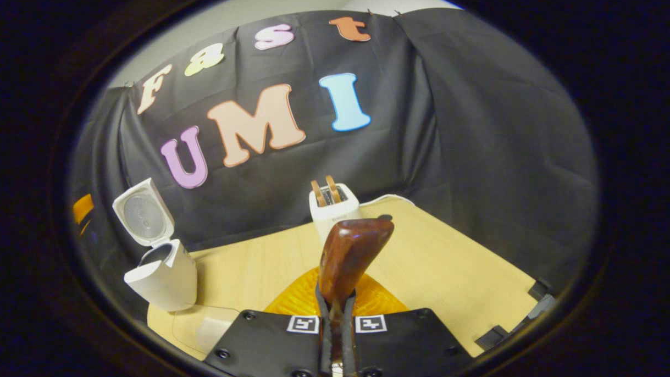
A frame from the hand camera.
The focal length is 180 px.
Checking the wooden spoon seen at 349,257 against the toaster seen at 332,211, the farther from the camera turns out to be the toaster.
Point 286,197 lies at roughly 30.6 in from the camera.
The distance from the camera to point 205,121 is 22.8 in.
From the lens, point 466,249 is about 13.7 in away.
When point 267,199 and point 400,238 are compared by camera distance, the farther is point 267,199.
